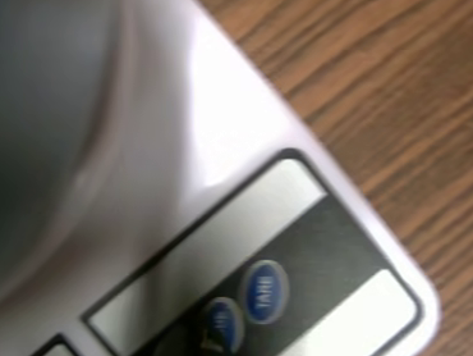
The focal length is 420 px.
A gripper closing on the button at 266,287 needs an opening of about 0.01 metres.
